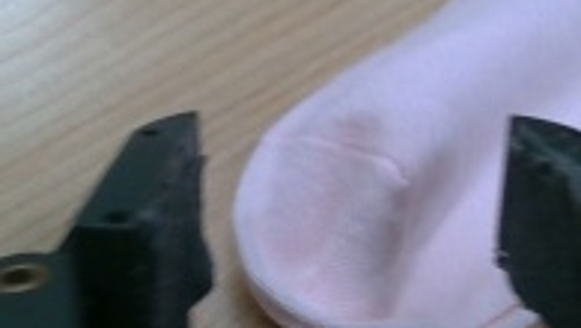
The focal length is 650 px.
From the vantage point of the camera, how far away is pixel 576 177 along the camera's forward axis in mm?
78

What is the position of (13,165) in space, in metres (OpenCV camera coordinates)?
(-0.059, 0.000, 0.138)

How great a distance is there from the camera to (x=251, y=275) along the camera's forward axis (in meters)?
0.104

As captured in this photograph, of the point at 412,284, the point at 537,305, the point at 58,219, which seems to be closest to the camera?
the point at 537,305

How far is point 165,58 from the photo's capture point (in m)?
0.161

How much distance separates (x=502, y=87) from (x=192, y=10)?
0.274 ft

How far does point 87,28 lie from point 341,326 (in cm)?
10.2

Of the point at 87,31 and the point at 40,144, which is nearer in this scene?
the point at 40,144

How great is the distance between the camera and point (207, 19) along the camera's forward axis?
171mm

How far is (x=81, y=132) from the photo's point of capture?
145 millimetres

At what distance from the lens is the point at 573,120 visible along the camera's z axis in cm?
14.8

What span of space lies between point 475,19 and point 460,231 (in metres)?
0.059

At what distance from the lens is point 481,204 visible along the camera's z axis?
4.90 inches

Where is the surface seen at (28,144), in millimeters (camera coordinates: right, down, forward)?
(-57, -4, 141)

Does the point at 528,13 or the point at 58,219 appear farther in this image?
the point at 528,13

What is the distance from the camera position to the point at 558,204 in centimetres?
8.1

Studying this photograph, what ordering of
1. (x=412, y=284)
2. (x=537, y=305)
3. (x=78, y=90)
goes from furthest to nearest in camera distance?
(x=78, y=90) > (x=412, y=284) > (x=537, y=305)

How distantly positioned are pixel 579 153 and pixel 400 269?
0.036 m

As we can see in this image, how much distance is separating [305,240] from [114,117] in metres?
0.066

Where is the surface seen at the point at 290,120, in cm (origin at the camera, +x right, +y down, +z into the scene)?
(0.0, -0.8, 12.3)

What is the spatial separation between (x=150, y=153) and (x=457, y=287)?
0.190 feet

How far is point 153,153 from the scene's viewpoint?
0.283 ft

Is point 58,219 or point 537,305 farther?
point 58,219
